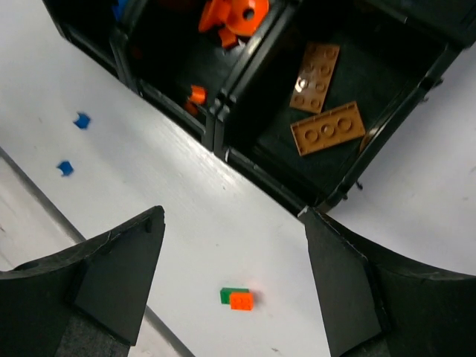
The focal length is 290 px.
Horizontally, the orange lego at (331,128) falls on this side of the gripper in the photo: right
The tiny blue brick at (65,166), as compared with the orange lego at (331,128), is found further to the left in the image.
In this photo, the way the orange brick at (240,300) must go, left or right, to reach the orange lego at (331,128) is right.
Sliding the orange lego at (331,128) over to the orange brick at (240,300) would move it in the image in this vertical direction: down.
